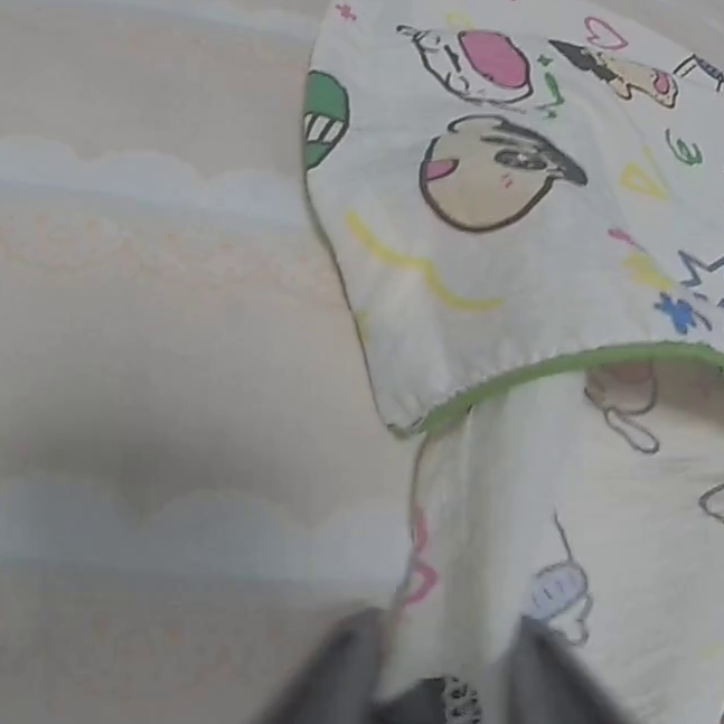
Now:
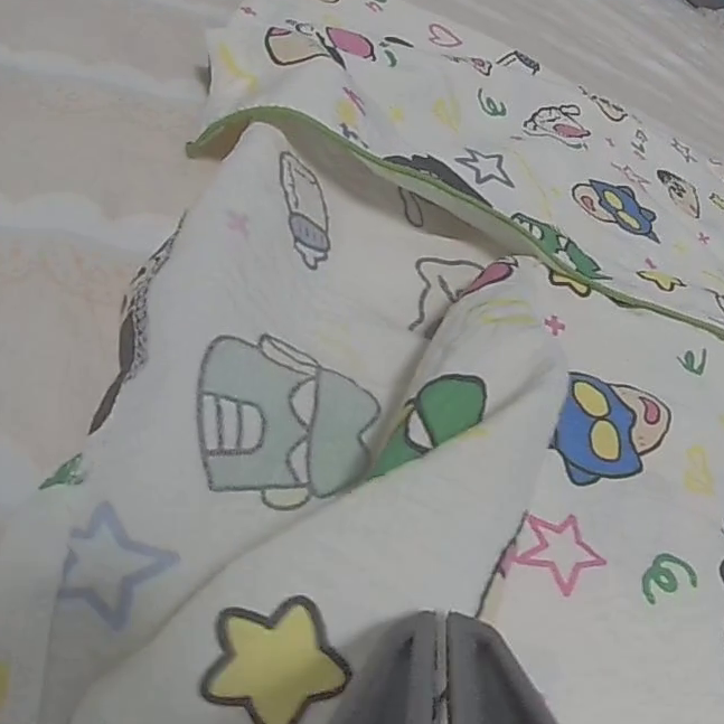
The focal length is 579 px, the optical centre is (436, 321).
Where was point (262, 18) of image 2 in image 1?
[366, 26]
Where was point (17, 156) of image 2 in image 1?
out of view
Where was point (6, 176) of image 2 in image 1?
out of view
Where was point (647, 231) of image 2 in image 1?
out of view
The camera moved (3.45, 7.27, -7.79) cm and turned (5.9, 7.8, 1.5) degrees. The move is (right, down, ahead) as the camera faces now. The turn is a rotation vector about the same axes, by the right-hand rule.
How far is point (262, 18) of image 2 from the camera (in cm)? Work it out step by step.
In image 1: (366, 26)
Lens distortion: too large to triangulate
Depth by eye ≈ 25.3 cm
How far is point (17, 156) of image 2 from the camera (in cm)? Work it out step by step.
In image 1: out of view, so can't triangulate
Depth by eye ≈ 15.1 cm
